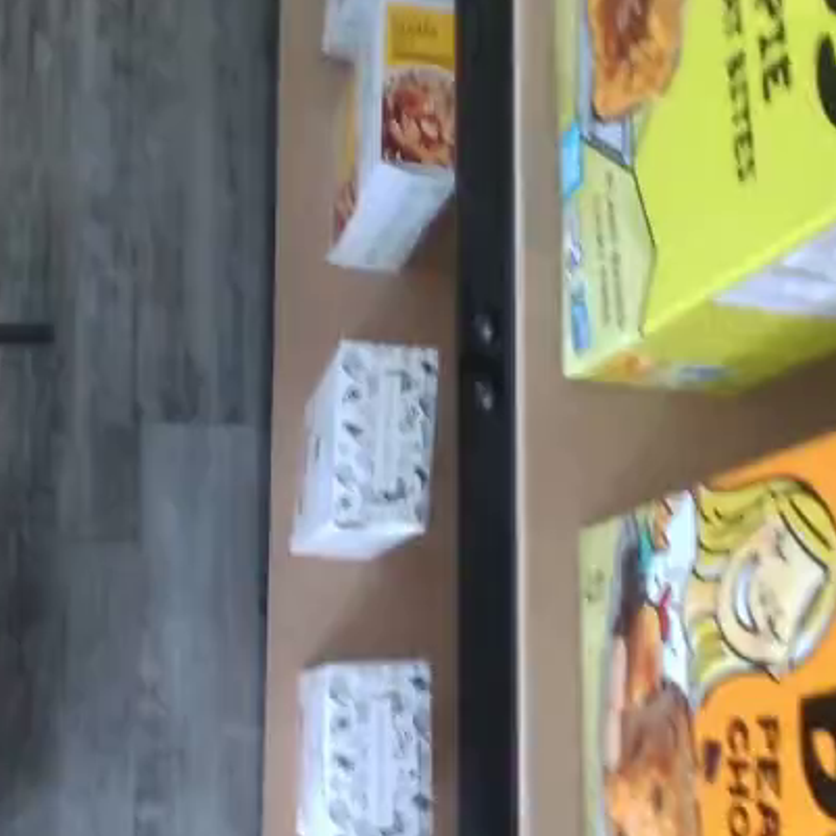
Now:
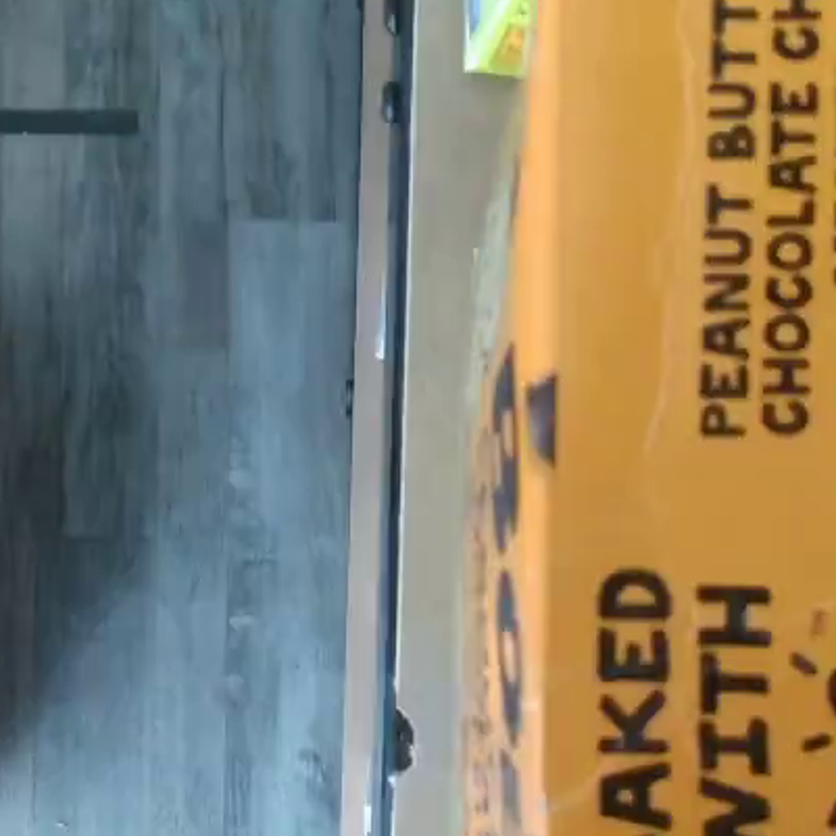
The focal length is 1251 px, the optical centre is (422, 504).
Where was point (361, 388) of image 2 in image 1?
[277, 584]
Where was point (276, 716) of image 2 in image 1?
out of view
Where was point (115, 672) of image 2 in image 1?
out of view
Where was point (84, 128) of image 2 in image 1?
[0, 340]
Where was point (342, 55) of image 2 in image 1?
[247, 277]
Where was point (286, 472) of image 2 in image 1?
[195, 663]
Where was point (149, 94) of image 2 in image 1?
[64, 310]
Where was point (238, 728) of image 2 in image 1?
out of view
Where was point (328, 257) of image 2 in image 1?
[234, 459]
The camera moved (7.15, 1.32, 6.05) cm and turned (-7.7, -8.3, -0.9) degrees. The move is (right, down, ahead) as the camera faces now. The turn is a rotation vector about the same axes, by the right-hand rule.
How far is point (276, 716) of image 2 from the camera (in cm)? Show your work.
Match in image 1: out of view, so can't triangulate
Estimated depth ~ 97.3 cm
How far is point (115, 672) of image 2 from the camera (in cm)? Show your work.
Match in image 1: out of view, so can't triangulate
Estimated depth ~ 96.5 cm
